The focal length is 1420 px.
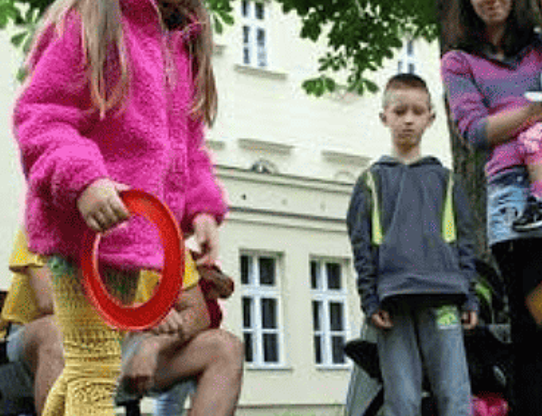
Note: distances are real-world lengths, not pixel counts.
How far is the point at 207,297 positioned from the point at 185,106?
1.25 meters

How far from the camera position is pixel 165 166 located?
11.5ft

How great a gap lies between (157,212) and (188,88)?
631mm

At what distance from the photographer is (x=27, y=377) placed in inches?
196

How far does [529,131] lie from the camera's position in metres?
4.92

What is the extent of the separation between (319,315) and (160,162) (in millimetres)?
24293

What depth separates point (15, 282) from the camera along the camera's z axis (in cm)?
508

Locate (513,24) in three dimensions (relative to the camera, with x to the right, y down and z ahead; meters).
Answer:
(0.90, -0.68, 5.25)

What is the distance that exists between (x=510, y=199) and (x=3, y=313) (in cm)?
185

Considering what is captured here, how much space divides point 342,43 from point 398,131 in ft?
24.6

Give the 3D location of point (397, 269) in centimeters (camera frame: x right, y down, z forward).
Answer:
(45, 22, 506)

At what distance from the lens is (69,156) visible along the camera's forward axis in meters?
3.14

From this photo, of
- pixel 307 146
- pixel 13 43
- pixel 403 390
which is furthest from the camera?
pixel 307 146

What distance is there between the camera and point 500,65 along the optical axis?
17.0 ft

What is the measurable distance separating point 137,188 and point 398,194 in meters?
2.14

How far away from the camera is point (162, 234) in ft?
10.3

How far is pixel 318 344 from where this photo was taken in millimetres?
27638

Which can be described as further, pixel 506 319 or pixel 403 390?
pixel 506 319

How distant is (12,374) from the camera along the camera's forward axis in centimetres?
505

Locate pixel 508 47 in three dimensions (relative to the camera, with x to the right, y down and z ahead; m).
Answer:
(0.88, -0.59, 5.24)

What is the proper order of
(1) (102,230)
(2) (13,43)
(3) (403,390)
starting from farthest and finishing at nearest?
(2) (13,43)
(3) (403,390)
(1) (102,230)

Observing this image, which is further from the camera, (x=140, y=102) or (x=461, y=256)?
(x=461, y=256)

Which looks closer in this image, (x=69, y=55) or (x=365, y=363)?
(x=69, y=55)
